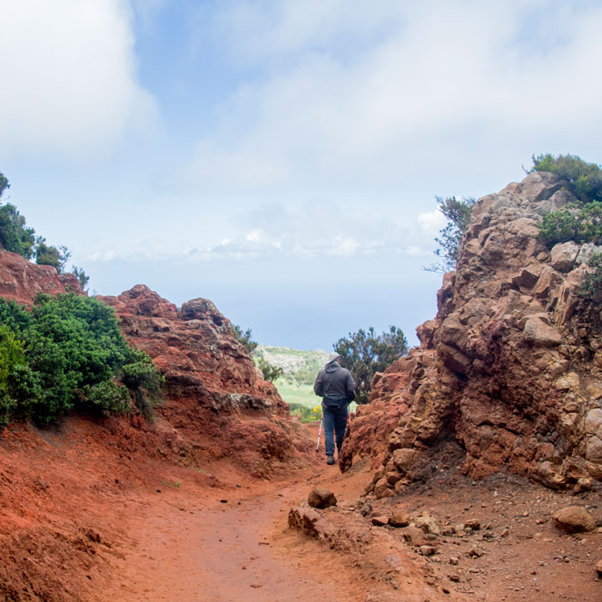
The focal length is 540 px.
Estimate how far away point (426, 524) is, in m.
7.609
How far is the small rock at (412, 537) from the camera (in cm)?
732.8
